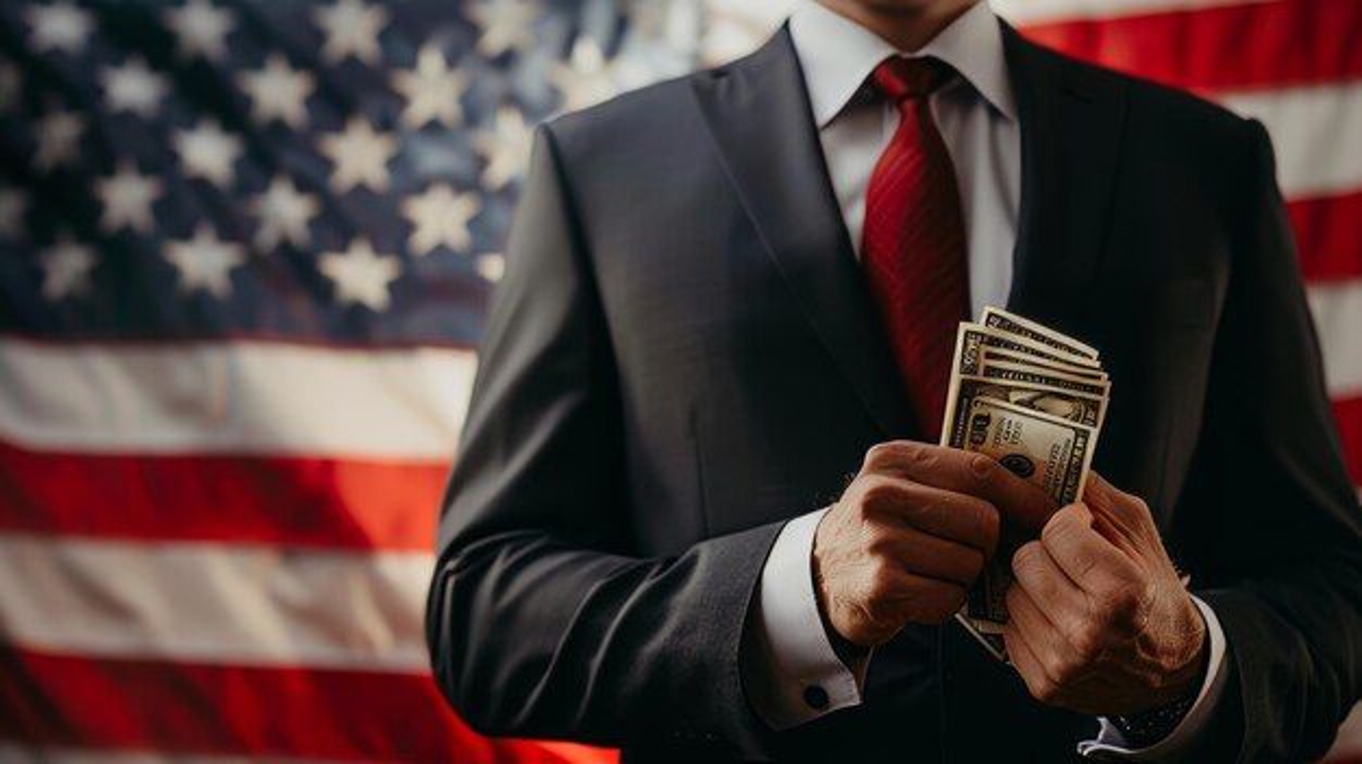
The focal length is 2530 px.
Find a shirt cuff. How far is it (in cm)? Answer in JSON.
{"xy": [795, 638], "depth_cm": 127.4}
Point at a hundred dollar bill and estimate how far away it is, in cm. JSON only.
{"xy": [1034, 464], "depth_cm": 122.3}
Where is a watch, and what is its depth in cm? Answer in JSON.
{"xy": [1154, 723], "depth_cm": 129.3}
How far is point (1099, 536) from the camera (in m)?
1.193
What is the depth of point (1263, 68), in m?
1.863
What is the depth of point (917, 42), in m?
1.439
